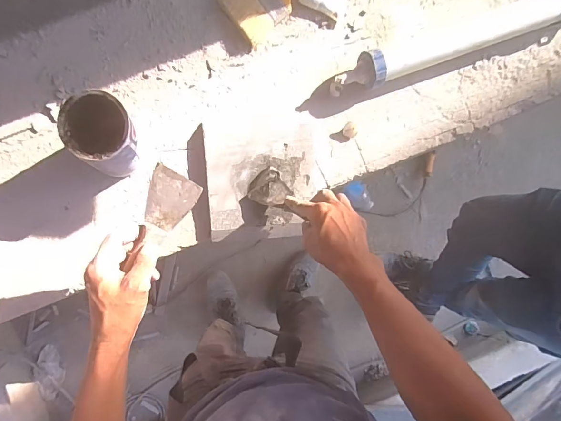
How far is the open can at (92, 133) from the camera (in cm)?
56.3
